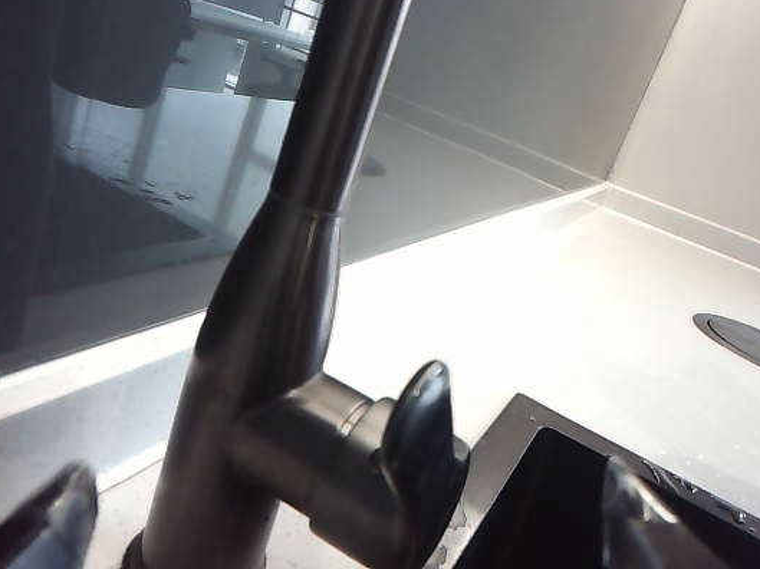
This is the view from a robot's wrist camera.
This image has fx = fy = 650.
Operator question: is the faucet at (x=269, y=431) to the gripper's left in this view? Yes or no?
Yes

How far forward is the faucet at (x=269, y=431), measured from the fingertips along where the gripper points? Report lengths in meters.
Around 0.074 m

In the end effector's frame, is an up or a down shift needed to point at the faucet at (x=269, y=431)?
Down

